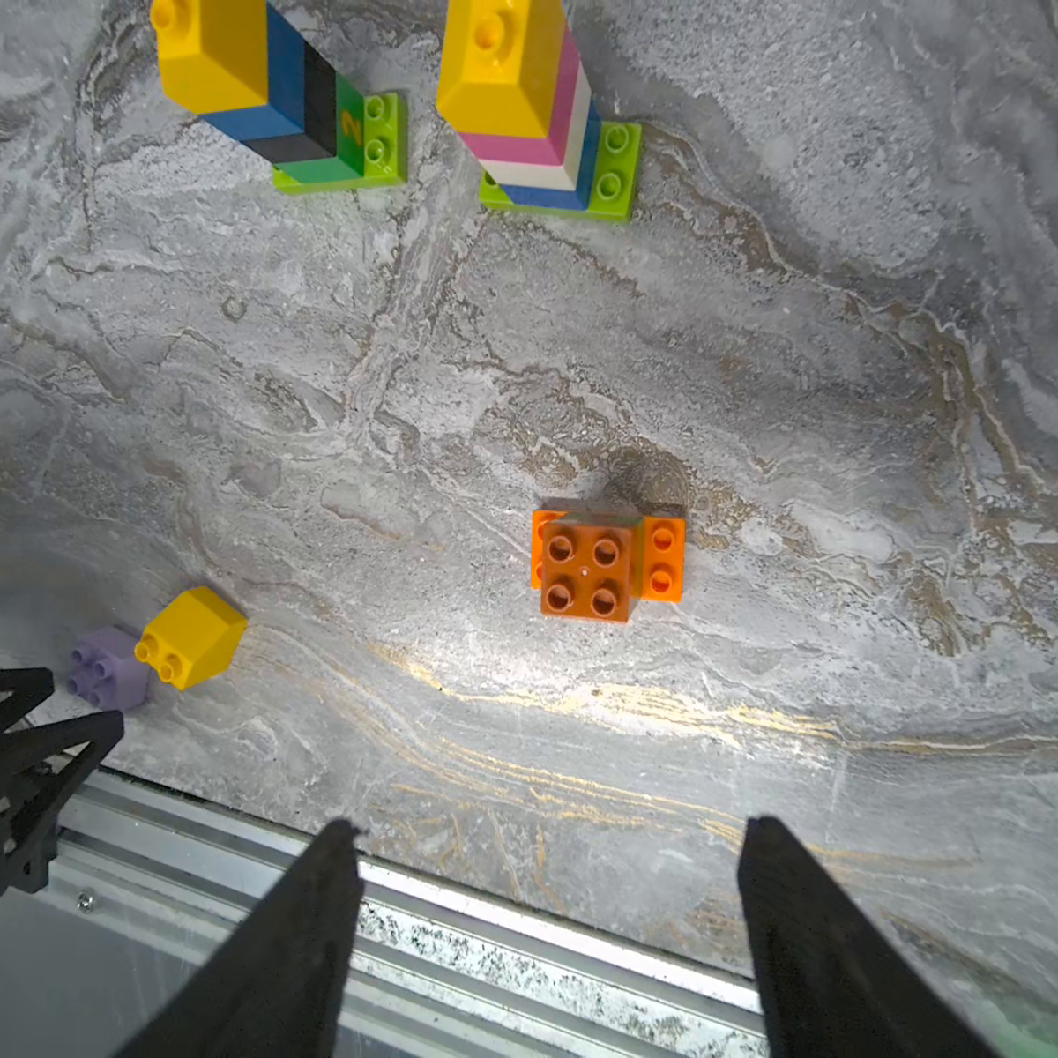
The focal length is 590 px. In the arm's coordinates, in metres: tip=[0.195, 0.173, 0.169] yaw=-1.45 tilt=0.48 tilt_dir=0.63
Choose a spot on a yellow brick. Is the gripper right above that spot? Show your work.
Yellow brick: pixel (503, 41)
Spot straight below the gripper: (654, 626)
Offset right in the image ~ -0.030 m
Offset up in the image ~ 0.159 m
Image right, in the arm's axes = (cos(yaw), sin(yaw)) = (cos(-1.45), sin(-1.45)) = (0.121, -0.993)
Image up, in the arm's axes = (-sin(yaw), cos(yaw)) = (0.993, 0.121)
Move = offset right * image right + offset up * image up = -0.030 * (0.121, -0.993) + 0.159 * (0.993, 0.121) = (0.154, 0.049) m
New position = tip + move = (0.195, 0.173) + (0.154, 0.049) = (0.349, 0.222) m
Length of the move = sqrt(0.154**2 + 0.049**2) = 0.162 m
Lined up (within 0.02 m)? 0.162 >= 0.02, so no
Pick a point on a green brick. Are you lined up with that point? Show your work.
Green brick: pixel (621, 137)
Spot straight below the gripper: (654, 626)
Offset right in the image ~ -0.013 m
Offset up in the image ~ 0.180 m
Image right, in the arm's axes = (cos(yaw), sin(yaw)) = (cos(-1.45), sin(-1.45)) = (0.121, -0.993)
Image up, in the arm's axes = (-sin(yaw), cos(yaw)) = (0.993, 0.121)
Move = offset right * image right + offset up * image up = -0.013 * (0.121, -0.993) + 0.180 * (0.993, 0.121) = (0.177, 0.035) m
New position = tip + move = (0.195, 0.173) + (0.177, 0.035) = (0.372, 0.208) m
Length of the move = sqrt(0.177**2 + 0.035**2) = 0.180 m
Lined up (within 0.02 m)? 0.180 >= 0.02, so no
